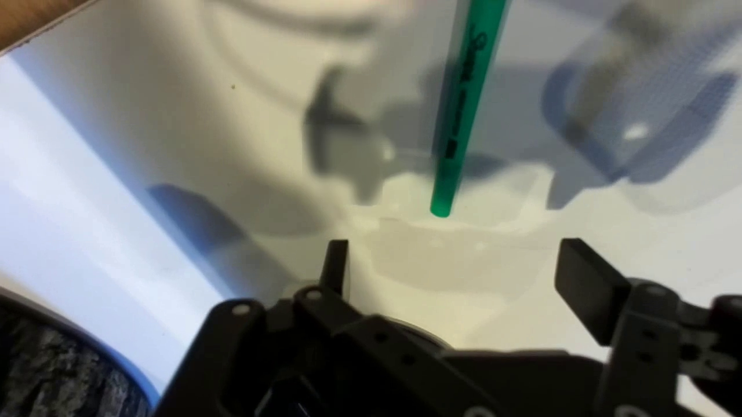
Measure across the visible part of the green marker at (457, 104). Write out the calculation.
Physical size ≈ 1.1 cm
Edge pixels: (447, 102), (476, 109)
Size in pixels = √((476 − 447)² + (109 − 102)²) = 30 px
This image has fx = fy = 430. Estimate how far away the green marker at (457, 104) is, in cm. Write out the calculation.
Distance = focal length × physical size / size in pixels = 430 × 1.1 / 30 = 15.8 cm
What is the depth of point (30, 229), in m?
0.216
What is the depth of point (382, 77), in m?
0.155
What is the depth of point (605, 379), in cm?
7.7
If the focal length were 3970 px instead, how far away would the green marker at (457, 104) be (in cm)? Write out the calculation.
Distance = focal length × physical size / size in pixels = 3970 × 1.1 / 30 = 145.6 cm
